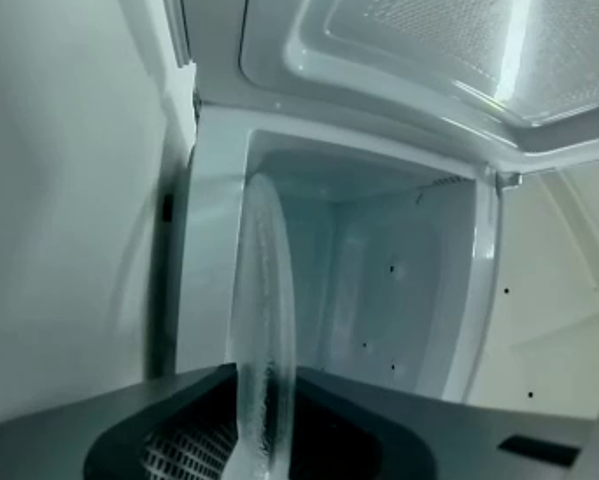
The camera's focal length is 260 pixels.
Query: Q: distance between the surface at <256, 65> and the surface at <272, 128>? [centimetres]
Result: 4.6 centimetres
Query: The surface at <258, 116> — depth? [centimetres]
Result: 13.1 centimetres
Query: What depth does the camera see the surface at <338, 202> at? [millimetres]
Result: 394 millimetres
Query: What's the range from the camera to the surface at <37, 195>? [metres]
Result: 0.039 metres
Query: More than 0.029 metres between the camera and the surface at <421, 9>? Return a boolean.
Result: true
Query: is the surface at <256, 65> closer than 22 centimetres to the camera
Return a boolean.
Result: true
